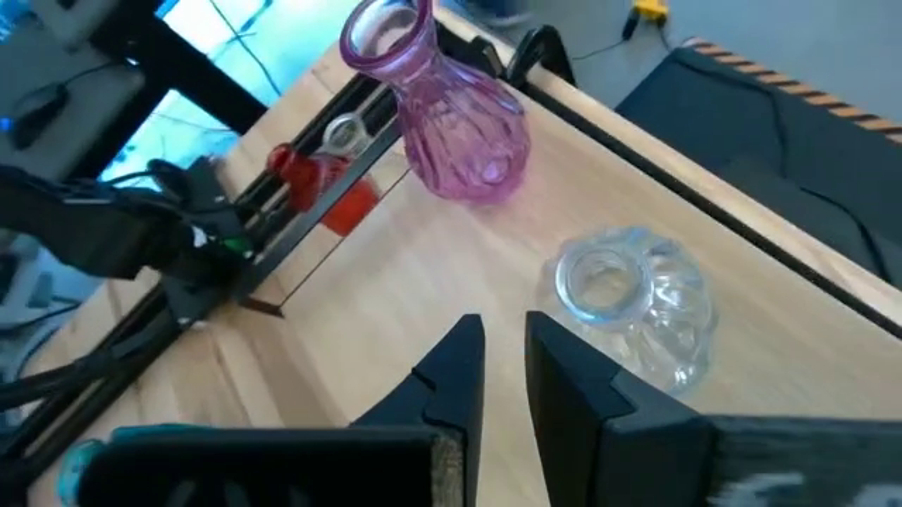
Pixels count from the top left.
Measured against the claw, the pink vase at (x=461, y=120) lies left.
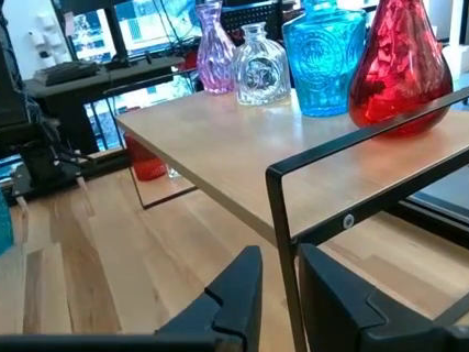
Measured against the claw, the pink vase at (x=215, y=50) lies left.
